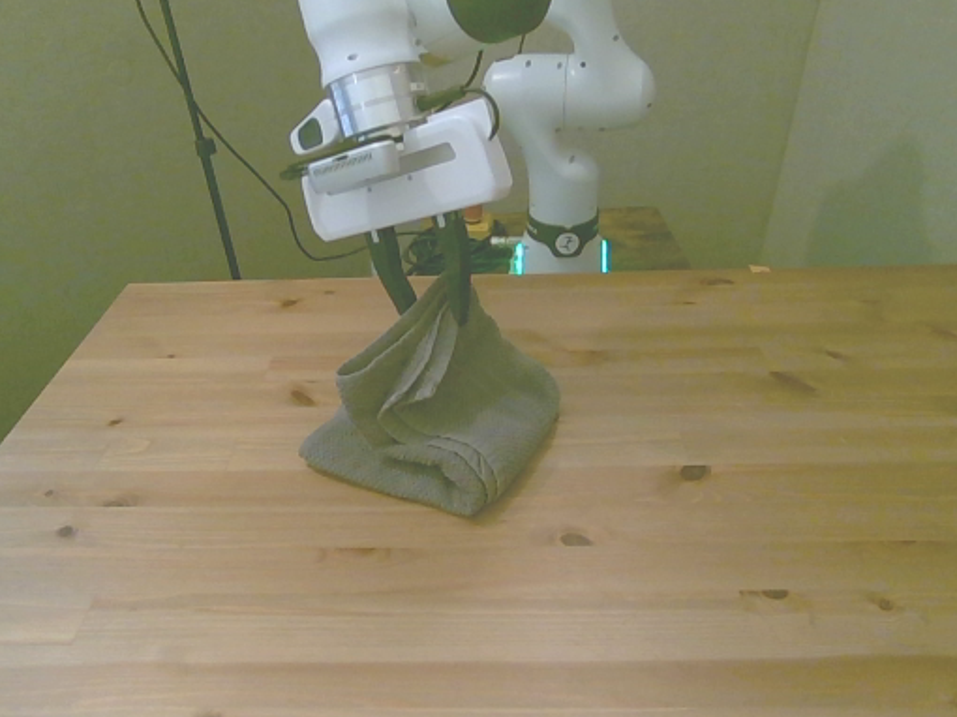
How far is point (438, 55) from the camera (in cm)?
66.1
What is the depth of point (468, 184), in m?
0.60
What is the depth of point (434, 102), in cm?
60.5
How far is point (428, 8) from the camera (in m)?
0.62
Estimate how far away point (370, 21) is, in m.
0.59
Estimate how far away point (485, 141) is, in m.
0.59
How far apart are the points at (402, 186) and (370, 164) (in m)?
0.04
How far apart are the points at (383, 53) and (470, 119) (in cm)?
8.8
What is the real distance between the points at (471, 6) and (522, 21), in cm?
4.4
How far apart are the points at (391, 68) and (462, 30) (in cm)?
7.2
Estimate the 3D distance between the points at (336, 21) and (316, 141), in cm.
10.2
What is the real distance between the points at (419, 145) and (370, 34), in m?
0.09
